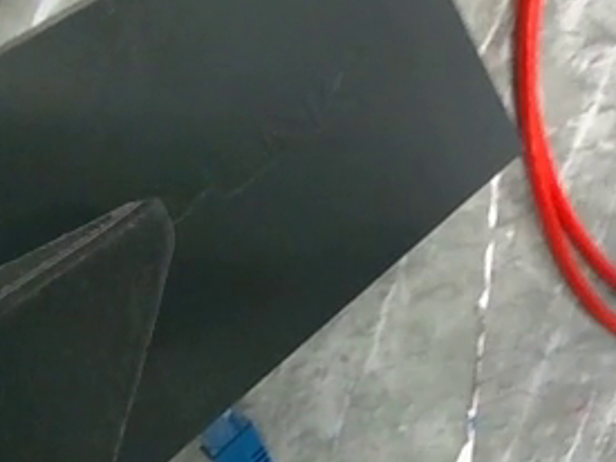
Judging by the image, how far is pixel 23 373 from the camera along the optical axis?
10.9cm

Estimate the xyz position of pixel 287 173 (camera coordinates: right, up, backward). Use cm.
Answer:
(-0.5, 1.5, -22.4)

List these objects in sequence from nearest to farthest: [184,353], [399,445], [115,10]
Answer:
[115,10] < [184,353] < [399,445]

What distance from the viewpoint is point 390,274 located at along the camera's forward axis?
273 millimetres

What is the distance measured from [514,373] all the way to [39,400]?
0.712 ft

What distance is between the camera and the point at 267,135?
8.64 inches

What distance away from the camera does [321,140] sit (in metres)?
0.23

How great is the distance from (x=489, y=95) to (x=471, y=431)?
0.12 m

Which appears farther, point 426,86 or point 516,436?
point 516,436

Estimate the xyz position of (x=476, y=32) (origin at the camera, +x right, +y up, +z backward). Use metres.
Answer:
(0.054, 0.064, -0.274)

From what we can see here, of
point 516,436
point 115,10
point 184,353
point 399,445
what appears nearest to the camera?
point 115,10

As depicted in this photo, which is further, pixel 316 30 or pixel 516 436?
pixel 516 436

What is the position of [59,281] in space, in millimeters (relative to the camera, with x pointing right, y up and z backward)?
(-30, -6, -116)

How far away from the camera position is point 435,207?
246 mm

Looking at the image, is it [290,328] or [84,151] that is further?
[290,328]

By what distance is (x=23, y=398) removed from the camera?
10.9cm

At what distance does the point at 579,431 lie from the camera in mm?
321

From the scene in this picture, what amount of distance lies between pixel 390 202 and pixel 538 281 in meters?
0.09

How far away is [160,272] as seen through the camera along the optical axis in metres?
0.15

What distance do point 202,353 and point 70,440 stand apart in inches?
3.88

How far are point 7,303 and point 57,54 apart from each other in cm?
10.2

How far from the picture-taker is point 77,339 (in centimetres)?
12.2
